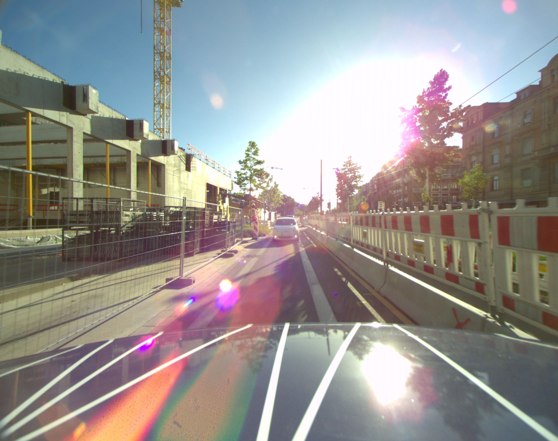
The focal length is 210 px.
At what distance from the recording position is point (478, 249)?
6.55ft

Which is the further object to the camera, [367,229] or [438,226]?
[438,226]

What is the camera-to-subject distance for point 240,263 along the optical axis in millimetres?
7836

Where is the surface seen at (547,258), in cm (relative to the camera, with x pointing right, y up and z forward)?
(183, -26, 136)

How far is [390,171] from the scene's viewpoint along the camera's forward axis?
255 ft

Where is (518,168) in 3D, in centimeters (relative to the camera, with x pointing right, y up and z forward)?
(3166, 691, 2631)

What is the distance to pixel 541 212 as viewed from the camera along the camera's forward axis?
2354 centimetres

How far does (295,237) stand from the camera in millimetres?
13640

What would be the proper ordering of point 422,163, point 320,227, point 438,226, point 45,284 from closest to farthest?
point 45,284
point 422,163
point 320,227
point 438,226

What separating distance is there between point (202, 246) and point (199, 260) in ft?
2.83

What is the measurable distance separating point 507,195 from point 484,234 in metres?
22.2

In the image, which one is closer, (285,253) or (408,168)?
(408,168)

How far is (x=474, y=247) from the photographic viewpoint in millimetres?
2037

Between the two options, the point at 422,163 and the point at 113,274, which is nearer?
the point at 113,274

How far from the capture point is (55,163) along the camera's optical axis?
23368mm

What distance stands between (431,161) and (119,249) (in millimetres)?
10250

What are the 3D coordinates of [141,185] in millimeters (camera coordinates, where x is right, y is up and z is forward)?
(-13748, 3493, 21759)

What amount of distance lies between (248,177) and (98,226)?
1421 cm

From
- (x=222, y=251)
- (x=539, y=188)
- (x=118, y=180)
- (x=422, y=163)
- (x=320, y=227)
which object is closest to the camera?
(x=422, y=163)

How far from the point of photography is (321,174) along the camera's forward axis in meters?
30.7

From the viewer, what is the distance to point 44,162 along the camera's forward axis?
23645mm

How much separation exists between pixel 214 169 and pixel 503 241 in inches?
1136

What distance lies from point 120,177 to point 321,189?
954 inches
